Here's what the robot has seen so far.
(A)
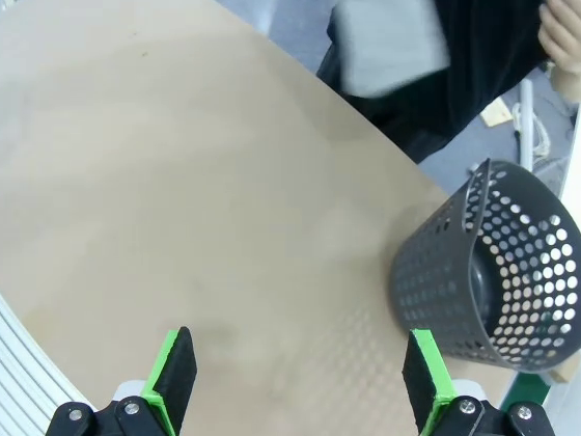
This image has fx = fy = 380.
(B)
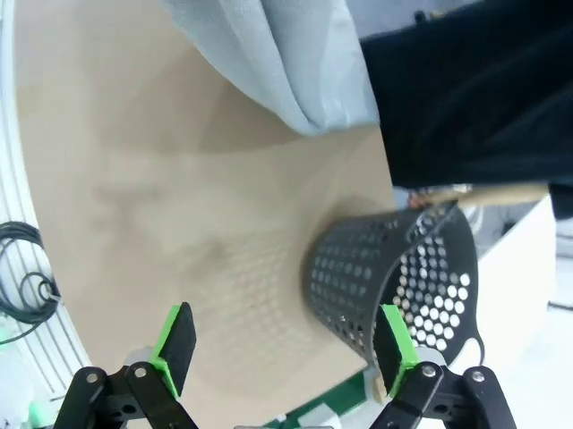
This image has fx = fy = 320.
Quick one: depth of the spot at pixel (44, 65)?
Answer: Depth: 0.313 m.
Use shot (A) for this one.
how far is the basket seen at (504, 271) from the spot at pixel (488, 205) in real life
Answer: 0.121 m
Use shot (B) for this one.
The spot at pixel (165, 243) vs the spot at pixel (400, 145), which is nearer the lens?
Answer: Looks like the spot at pixel (165, 243).
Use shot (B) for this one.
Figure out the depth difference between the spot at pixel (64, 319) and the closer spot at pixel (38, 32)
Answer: Looks like 0.156 m.
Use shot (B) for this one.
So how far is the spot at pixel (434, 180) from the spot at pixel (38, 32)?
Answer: Looks like 0.747 m.
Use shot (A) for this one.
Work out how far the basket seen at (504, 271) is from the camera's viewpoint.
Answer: Somewhere near 0.519 m.
